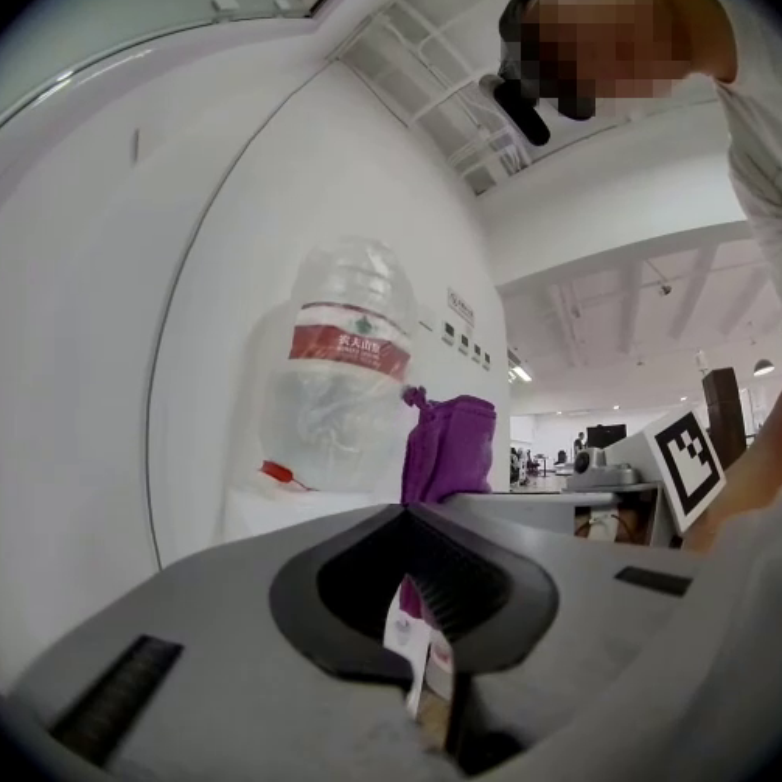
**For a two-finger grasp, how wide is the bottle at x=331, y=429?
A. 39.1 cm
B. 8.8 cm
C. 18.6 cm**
C. 18.6 cm

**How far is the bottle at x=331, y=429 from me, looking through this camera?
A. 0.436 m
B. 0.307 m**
B. 0.307 m

